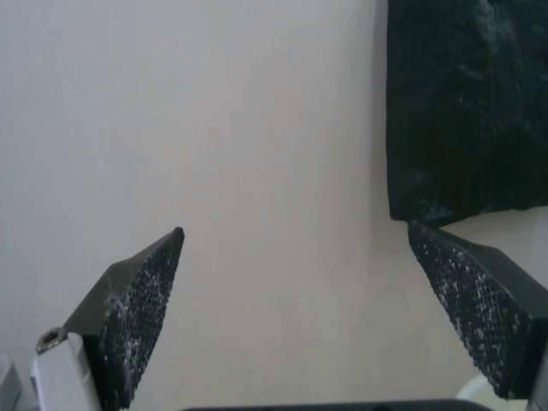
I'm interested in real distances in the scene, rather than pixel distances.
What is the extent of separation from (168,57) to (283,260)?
0.343 m

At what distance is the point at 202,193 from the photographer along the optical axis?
1.714 ft

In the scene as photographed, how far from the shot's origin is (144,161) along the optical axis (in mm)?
510

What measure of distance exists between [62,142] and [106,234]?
15.1cm

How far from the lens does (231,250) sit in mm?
555

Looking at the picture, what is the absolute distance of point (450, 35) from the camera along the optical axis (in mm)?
379

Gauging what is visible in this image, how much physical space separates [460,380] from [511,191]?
0.348 m

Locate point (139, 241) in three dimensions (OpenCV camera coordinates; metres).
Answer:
(-0.275, 0.051, 0.560)

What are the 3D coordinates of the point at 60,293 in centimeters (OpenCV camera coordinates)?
(-47.7, 14.2, 60.8)

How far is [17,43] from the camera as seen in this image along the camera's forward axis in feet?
1.499

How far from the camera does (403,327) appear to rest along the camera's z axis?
0.583 metres

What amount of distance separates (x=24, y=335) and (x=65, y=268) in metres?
0.185

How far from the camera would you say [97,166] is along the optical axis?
0.517 metres

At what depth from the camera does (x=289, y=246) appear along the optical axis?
0.545 m

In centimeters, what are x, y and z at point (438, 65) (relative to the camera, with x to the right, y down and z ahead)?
(23.0, -15.1, 39.0)

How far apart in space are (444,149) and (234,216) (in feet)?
1.188

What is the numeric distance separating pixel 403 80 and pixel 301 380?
51.5cm

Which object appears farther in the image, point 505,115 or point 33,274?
point 33,274

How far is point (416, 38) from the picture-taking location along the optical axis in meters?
0.386

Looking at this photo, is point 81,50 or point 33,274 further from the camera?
point 33,274
